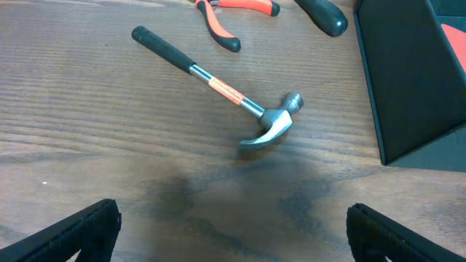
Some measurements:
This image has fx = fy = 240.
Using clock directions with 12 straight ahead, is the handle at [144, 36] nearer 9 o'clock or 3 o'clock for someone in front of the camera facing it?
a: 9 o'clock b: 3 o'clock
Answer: b
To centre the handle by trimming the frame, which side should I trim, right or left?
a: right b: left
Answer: a
